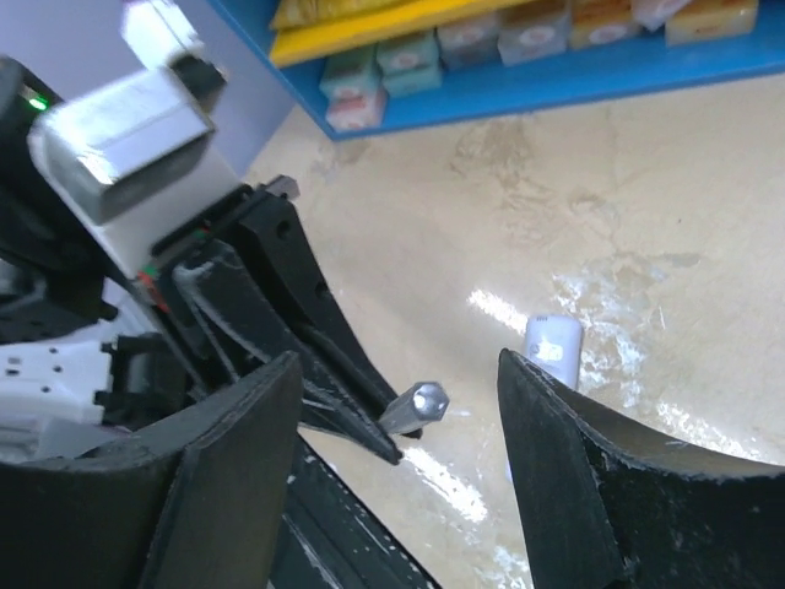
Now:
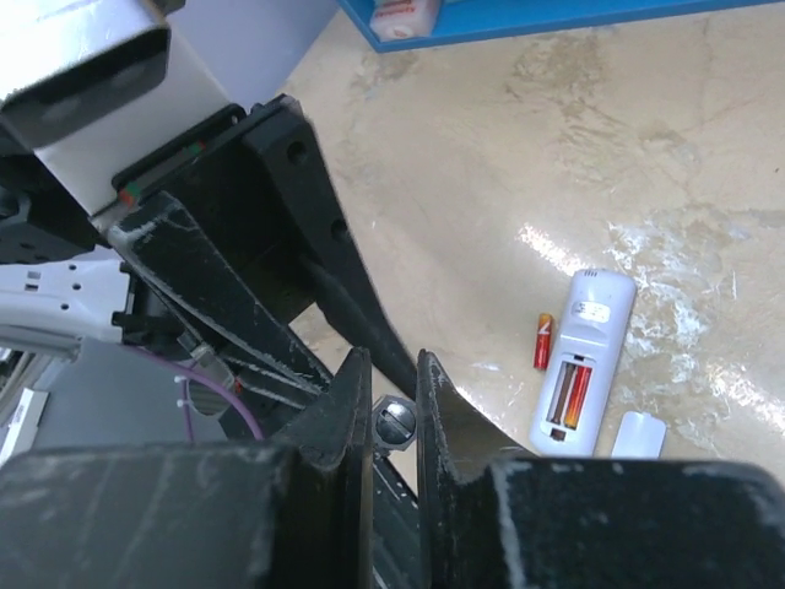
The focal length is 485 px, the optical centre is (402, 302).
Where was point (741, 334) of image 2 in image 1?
[674, 358]
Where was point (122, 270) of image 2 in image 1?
[103, 350]
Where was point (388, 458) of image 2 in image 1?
[373, 513]
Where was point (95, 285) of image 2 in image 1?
[75, 366]
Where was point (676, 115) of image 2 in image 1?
[595, 182]
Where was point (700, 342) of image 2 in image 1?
[642, 369]
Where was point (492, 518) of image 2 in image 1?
on the gripper
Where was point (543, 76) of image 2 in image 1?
[482, 155]
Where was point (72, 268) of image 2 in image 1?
[53, 351]
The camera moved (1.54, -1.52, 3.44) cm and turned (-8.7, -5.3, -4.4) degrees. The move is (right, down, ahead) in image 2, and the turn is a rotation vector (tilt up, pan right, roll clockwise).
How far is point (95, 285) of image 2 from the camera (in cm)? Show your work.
Match in image 1: (75, 366)
Lens distortion: small
Without the rotation = (75, 366) rotated by (8.7, 5.3, 4.4) degrees = (137, 268)
Parallax in x = 137 − 95 = 42 px
Pixels from centre = 137 − 402 = -265 px
Depth = (focal length × move right − pixels from centre × move ahead) / parallax = (485 × 1.54 − (-265) × 3.44) / 42 = (746.9 − (-911.6)) / 42 = 1658.5 / 42 = 39.5 cm
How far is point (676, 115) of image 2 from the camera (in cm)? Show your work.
Match in image 1: (595, 182)
Lens distortion: small
Without the rotation = (595, 182) rotated by (8.7, 5.3, 4.4) degrees = (673, 112)
Parallax in x = 673 − 676 = -3 px, too small to triangulate
Depth ≈ 37.4 cm
